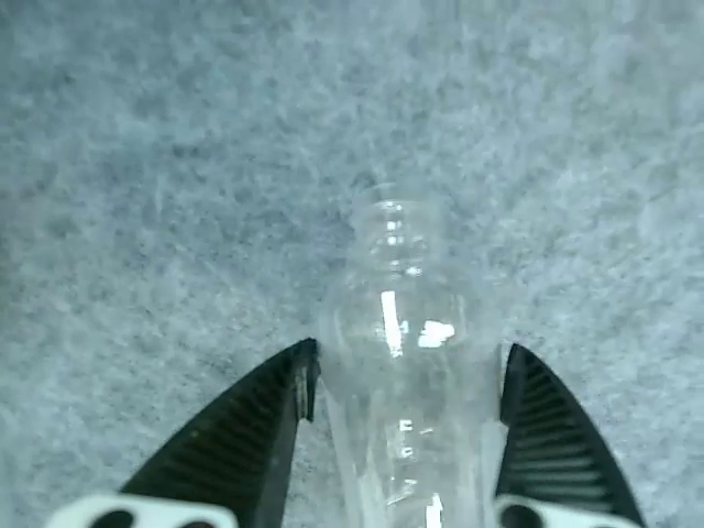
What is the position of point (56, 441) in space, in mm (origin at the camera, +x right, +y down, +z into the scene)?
(-99, 57, 160)

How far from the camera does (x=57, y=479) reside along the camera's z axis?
16.7 cm

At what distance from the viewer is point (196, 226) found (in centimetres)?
12.6

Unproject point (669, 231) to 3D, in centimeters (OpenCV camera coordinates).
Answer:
(7.4, -0.8, 12.2)

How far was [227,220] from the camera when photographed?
125mm

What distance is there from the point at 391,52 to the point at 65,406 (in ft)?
0.461

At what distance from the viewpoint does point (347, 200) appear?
0.398 ft

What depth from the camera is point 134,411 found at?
153mm

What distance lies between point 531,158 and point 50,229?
121mm

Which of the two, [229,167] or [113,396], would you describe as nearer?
[229,167]

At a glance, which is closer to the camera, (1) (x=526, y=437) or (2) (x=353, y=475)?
(1) (x=526, y=437)

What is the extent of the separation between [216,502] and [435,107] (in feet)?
0.291

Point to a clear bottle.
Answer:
[402, 319]

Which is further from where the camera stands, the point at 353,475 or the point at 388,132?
the point at 353,475

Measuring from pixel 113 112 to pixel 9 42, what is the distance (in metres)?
0.026

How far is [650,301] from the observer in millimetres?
130

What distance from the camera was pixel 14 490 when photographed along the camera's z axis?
17.1 centimetres

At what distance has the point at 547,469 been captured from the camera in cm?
8.3
